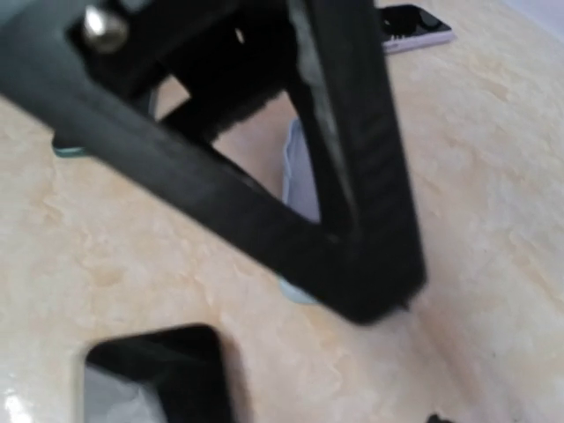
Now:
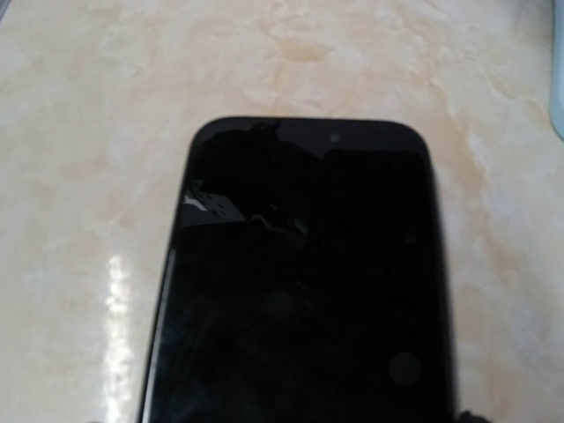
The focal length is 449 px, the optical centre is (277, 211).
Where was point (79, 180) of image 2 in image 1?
out of view
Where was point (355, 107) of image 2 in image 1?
[146, 315]
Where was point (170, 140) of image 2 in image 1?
[35, 369]
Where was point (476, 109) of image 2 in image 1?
[226, 293]
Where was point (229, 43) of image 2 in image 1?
[57, 280]
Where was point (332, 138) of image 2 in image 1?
[132, 350]
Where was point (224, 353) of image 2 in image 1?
out of view
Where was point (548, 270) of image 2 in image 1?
[280, 395]
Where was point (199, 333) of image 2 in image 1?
out of view
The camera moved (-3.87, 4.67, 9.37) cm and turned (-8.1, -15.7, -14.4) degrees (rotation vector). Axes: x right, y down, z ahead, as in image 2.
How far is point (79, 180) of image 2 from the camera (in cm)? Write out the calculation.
Match in image 1: out of view, so can't triangulate
Depth ≈ 13.9 cm
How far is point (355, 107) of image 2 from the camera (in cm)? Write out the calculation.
Match in image 1: (146, 315)
Lens distortion: small
Without the rotation = (146, 315) rotated by (8.1, 15.7, 14.4) degrees = (260, 228)
Shift in y = 228 - 107 = 121 px
Pixels from centre = 228 - 211 = 17 px
Depth = (focal length · move down - pixels from centre · move ahead) / shift = (449 · 4.67 - 17 · 9.37) / 121 = (2096.83 - 159.29) / 121 = 1937.54 / 121 = 16.0 cm
